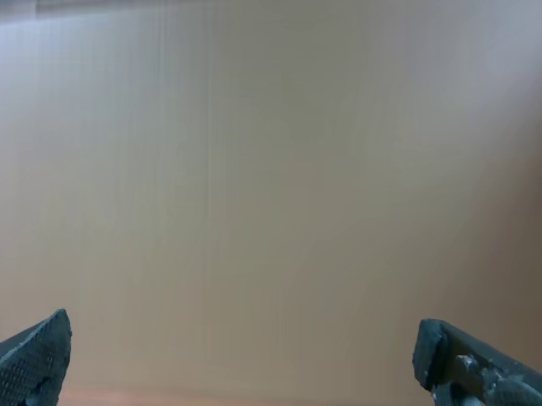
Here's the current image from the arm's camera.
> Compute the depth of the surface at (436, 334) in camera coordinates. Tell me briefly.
Approximately 9.3 cm.
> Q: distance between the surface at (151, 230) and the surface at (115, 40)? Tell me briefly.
Approximately 34.4 cm.
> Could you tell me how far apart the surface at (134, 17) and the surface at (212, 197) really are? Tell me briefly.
Estimated: 34.1 cm.
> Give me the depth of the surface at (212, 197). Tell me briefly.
I'd estimate 64.0 cm.
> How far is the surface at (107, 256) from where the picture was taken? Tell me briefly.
Close to 66.8 cm.
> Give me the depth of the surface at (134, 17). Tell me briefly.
61.7 cm or so.
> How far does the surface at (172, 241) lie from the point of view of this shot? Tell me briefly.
Somewhere near 65.4 cm.
